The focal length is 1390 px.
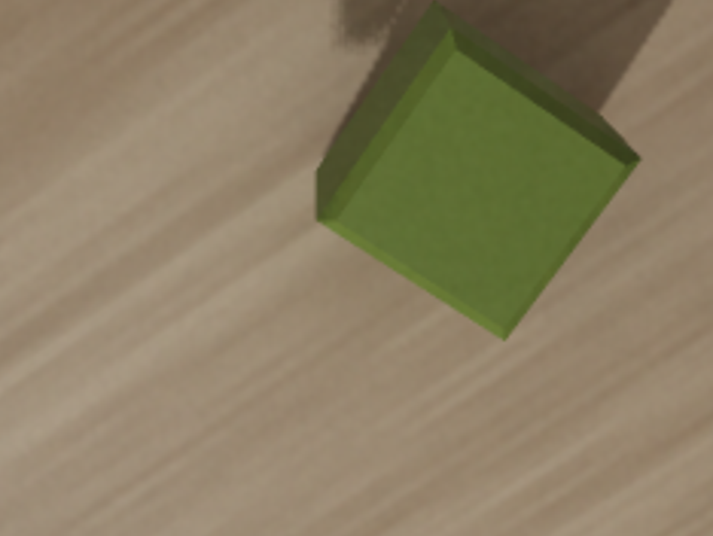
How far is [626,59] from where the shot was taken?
0.16 meters

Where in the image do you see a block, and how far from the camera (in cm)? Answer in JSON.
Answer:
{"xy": [470, 172], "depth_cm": 14.1}

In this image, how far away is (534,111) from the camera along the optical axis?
0.457 feet

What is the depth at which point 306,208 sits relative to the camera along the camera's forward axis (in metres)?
0.17

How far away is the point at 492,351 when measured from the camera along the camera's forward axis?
17.3 cm

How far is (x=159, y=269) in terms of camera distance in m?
0.17

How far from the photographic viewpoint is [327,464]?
0.18 meters

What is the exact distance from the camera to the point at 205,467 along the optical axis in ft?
0.58

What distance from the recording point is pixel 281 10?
0.523ft
